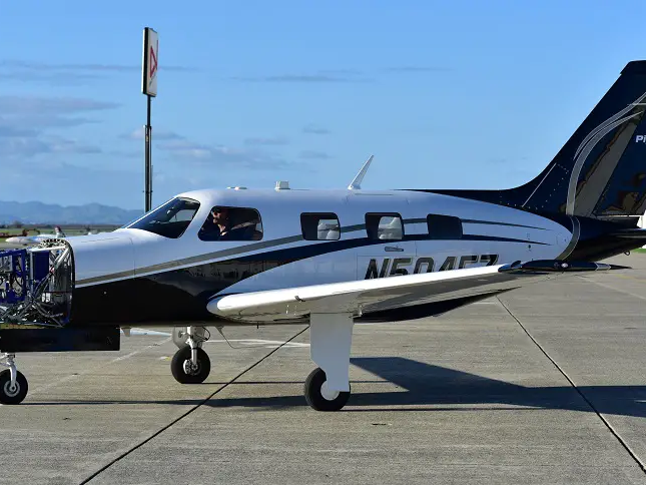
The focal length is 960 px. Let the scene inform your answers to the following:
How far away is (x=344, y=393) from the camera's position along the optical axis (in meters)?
10.7

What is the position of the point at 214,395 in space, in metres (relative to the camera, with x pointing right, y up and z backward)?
(-1.32, -1.86, -11.63)

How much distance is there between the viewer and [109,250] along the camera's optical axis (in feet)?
35.7

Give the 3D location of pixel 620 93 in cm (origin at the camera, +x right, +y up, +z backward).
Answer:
(440, 220, -1441)

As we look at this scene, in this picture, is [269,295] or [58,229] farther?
[58,229]

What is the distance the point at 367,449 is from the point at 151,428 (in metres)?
2.26

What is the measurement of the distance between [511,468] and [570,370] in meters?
6.18

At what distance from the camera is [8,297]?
1084 cm

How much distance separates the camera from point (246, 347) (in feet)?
53.4

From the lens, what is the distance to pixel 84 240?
35.8 ft

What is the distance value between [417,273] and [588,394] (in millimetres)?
2530

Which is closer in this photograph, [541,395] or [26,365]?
[541,395]

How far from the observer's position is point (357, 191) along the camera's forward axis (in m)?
12.5

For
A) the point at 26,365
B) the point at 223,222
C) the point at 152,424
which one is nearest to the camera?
the point at 152,424

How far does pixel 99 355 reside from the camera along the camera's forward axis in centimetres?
1523

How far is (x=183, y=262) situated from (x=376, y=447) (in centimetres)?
365

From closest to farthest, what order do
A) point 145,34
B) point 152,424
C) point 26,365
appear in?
point 152,424, point 26,365, point 145,34

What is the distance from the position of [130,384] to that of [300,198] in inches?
129

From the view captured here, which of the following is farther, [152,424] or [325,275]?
[325,275]

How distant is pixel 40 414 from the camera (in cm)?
1021

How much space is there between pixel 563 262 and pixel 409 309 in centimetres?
365

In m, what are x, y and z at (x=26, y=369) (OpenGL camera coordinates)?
(-4.25, -1.82, -13.56)

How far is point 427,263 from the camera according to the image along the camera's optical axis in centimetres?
1223
